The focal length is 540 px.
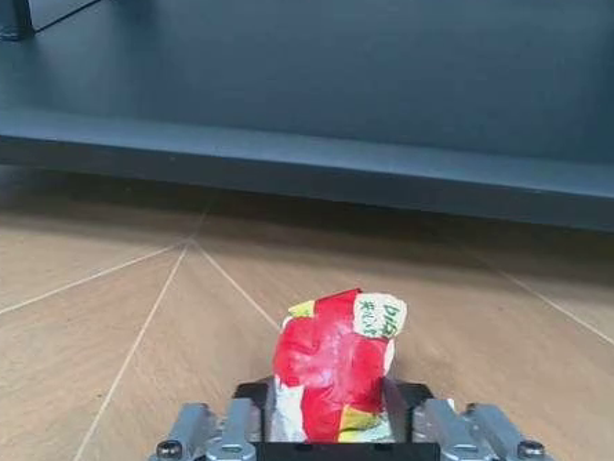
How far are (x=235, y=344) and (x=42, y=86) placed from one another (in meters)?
0.208

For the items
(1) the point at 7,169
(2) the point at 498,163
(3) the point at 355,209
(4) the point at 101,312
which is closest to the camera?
(2) the point at 498,163

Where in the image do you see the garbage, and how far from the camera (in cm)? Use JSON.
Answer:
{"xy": [337, 369], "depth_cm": 20.4}

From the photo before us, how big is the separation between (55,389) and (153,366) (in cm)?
4.7

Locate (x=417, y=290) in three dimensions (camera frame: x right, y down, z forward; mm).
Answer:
(66, 36, 322)

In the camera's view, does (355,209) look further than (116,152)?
Yes

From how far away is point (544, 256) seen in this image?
0.354 m

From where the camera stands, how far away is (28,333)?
28.8 cm

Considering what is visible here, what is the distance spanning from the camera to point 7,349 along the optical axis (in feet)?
0.913

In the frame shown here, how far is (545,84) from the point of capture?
36.0 centimetres

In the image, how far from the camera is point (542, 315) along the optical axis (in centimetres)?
30.7

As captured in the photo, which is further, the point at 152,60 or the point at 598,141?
the point at 152,60

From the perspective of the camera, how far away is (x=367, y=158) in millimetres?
282

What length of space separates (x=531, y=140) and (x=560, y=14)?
0.898 ft

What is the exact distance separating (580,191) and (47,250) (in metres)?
0.313

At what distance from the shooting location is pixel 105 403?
0.251 meters

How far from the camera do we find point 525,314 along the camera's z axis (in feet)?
1.010

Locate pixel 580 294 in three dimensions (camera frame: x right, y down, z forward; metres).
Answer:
(0.164, 0.039, 0.323)
